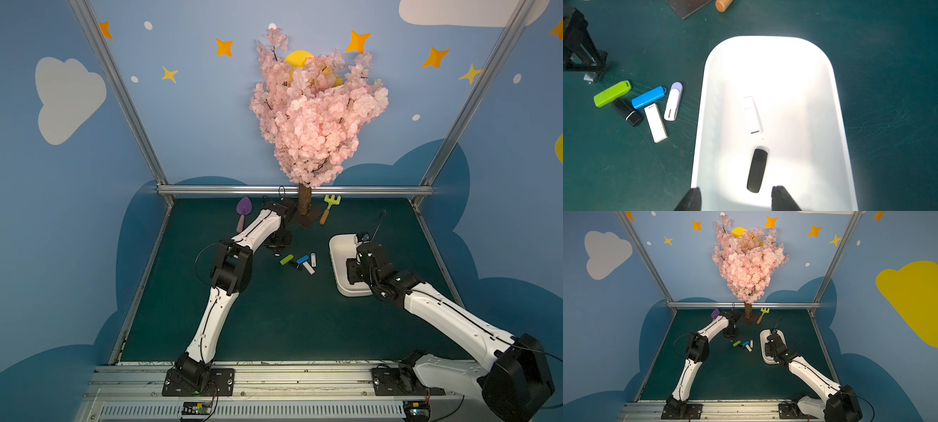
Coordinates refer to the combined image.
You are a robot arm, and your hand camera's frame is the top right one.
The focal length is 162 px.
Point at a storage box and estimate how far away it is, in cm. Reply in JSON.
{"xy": [835, 94], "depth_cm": 20.2}
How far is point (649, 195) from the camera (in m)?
0.229
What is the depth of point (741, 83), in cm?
28.0
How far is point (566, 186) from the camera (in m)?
0.234
